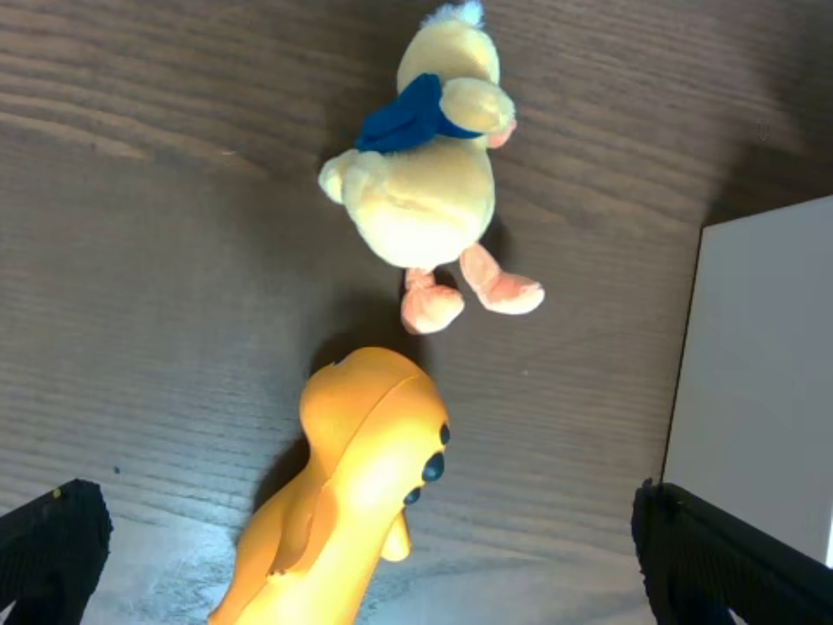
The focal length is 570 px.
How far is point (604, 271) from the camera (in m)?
0.310
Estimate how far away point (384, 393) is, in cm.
23.3
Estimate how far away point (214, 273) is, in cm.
28.5
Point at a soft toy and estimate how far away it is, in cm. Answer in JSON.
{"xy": [413, 184], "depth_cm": 23.6}
